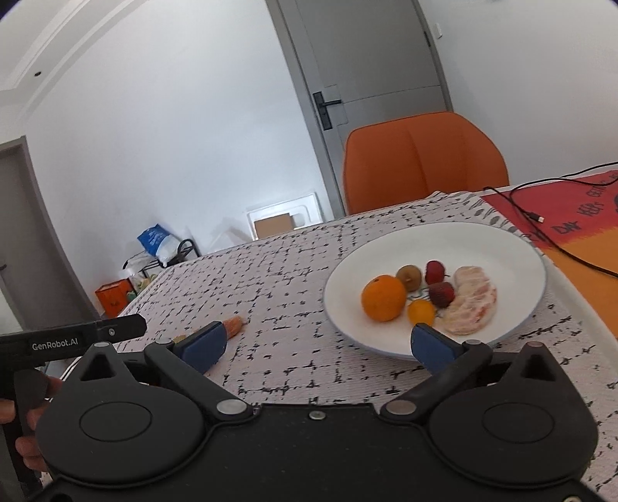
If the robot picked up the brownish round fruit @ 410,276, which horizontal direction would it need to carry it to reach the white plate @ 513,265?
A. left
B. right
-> B. right
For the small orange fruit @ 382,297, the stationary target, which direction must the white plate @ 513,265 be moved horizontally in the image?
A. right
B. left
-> B. left
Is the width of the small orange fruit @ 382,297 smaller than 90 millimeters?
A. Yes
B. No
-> A. Yes
